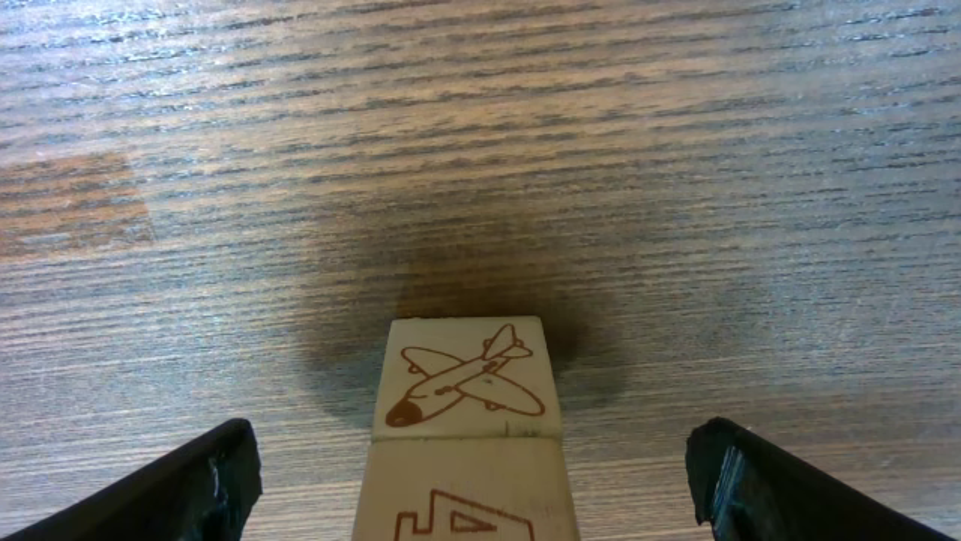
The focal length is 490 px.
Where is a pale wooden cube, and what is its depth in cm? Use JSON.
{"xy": [448, 489], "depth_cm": 6.5}
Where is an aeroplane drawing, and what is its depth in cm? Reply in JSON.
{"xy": [458, 377], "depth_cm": 8.3}
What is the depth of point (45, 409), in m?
0.112
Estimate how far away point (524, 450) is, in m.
0.071
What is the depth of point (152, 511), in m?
0.066
